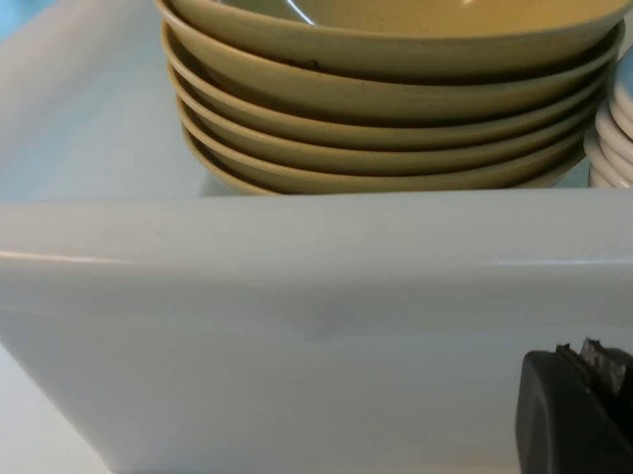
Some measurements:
**I need to know which is nearer the camera, pixel (194, 246) or pixel (68, 85).**
pixel (194, 246)

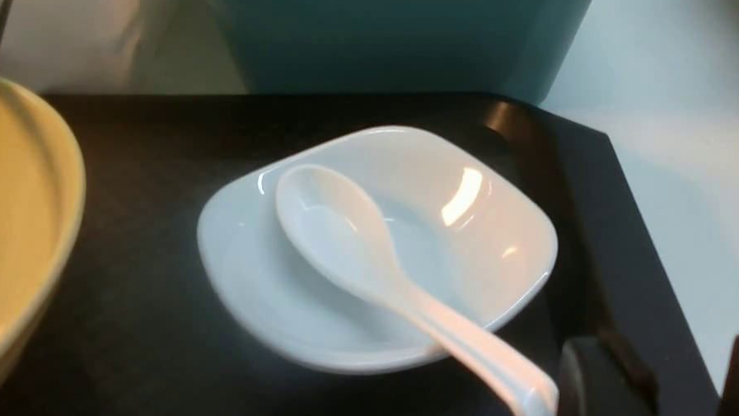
**I need to know which is nearer the camera, pixel (115, 216) or pixel (425, 368).**
pixel (425, 368)

